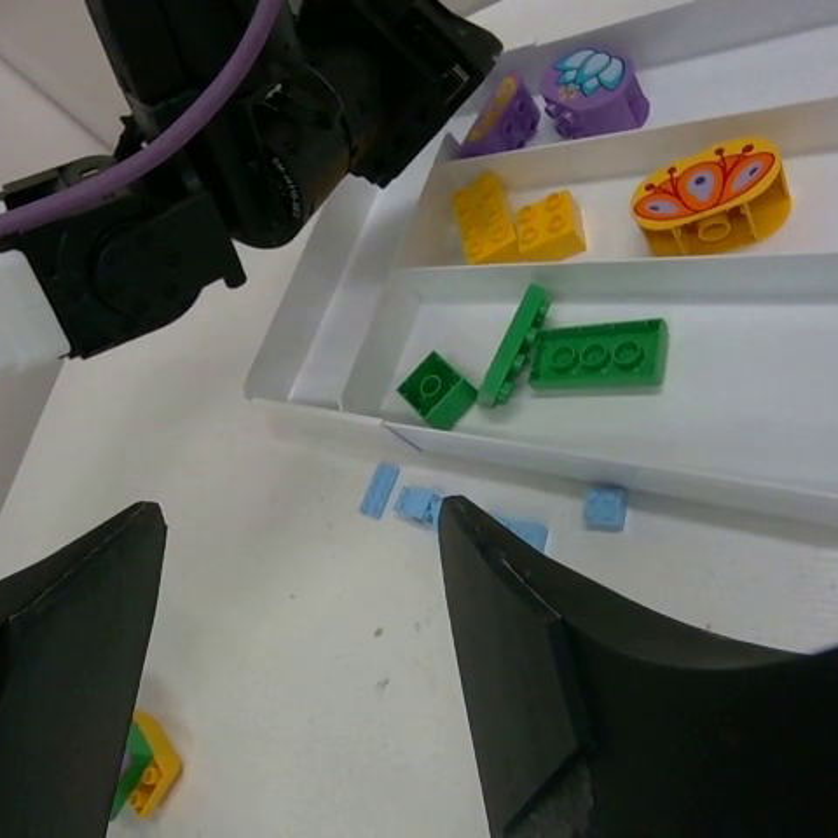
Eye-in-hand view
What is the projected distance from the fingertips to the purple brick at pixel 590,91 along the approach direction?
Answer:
About 0.308 meters.
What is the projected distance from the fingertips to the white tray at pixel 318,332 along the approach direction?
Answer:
About 0.296 meters.
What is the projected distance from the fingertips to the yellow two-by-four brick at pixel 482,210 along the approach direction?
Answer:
About 0.286 meters.
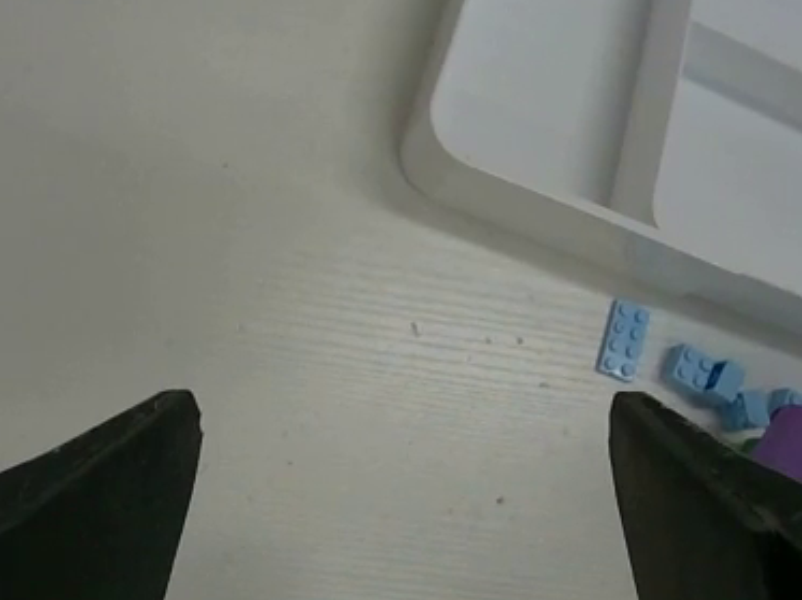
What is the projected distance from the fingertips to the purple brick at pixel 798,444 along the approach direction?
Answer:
About 0.074 meters.
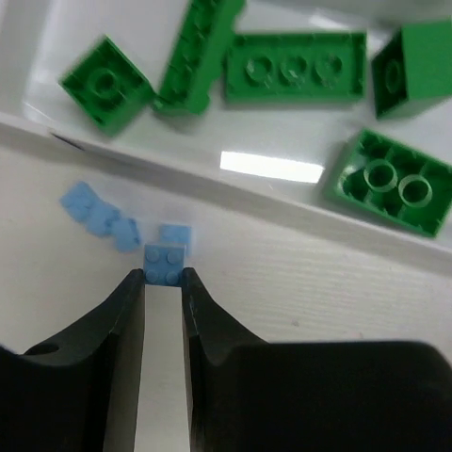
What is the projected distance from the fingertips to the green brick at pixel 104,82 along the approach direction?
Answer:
About 0.087 meters.
